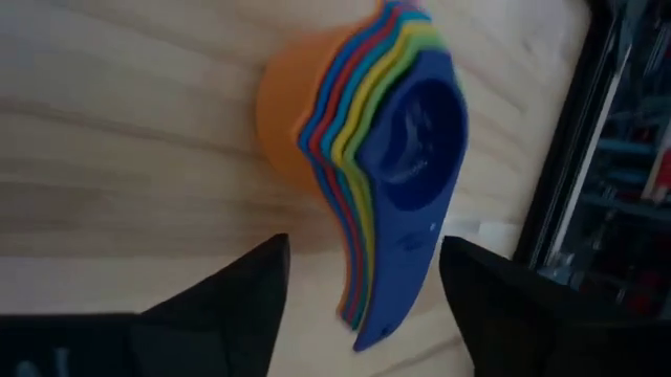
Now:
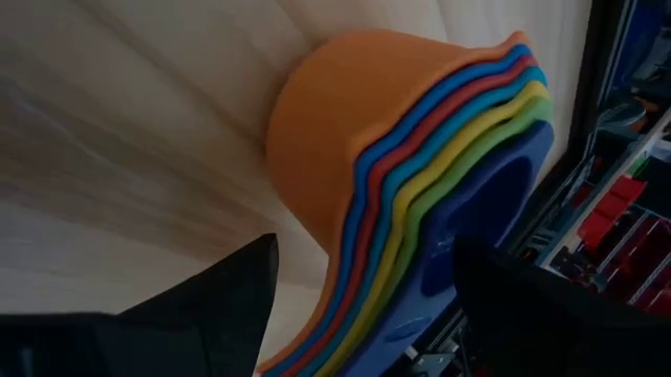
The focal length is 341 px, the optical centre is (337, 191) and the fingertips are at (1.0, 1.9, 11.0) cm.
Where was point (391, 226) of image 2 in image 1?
[343, 174]
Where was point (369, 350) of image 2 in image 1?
[381, 258]
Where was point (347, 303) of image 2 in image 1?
[355, 239]
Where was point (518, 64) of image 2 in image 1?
[388, 17]
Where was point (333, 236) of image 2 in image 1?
[321, 197]
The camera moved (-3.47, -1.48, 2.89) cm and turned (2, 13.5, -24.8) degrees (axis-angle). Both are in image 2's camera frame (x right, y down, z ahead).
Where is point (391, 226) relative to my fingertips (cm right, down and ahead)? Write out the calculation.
Same point in image 1: (343, 174)
Lens distortion: small
Corrected for the turn = (343, 174) rotated by (-2, -13.5, 24.8) degrees = (268, 172)
Parallax in x = 268 - 391 = -123 px
Pixels from centre = 268 - 337 = -69 px
Depth = (focal length * move right - pixels from centre * move ahead) / parallax = (341 * (-3.47) - (-69) * 2.89) / (-123) = (-1183.27 - (-199.41)) / (-123) = -983.86 / (-123) = 8.0 cm
Right of the camera = (x - centre x) * depth / focal length = (391 - 337) * 8.0 / 341 = 1.3 cm
Down from the camera = (y - centre y) * depth / focal length = (226 - 191) * 8.0 / 341 = 0.8 cm
Offset = (right, down, depth) - fingertips = (1.3, 0.8, 8.0) - (1.0, 1.9, 11.0) = (0.3, -1.1, -3.0) cm
Between the fingers? no
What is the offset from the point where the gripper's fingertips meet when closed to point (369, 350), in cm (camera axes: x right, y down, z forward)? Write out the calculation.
Same point in image 1: (381, 258)
Lens distortion: small
Corrected for the turn = (381, 258) rotated by (-2, -13.5, 24.8) degrees = (267, 266)
Parallax in x = 267 - 369 = -102 px
Pixels from centre = 267 - 337 = -70 px
Depth = (focal length * move right - pixels from centre * move ahead) / parallax = (341 * (-3.47) - (-70) * 2.89) / (-102) = (-1183.27 - (-202.3)) / (-102) = -980.97 / (-102) = 9.6 cm
Right of the camera = (x - centre x) * depth / focal length = (369 - 337) * 9.6 / 341 = 0.9 cm
Down from the camera = (y - centre y) * depth / focal length = (350 - 191) * 9.6 / 341 = 4.5 cm
Offset = (right, down, depth) - fingertips = (0.9, 4.5, 9.6) - (1.0, 1.9, 11.0) = (-0.1, 2.6, -1.4) cm
Between the fingers? no
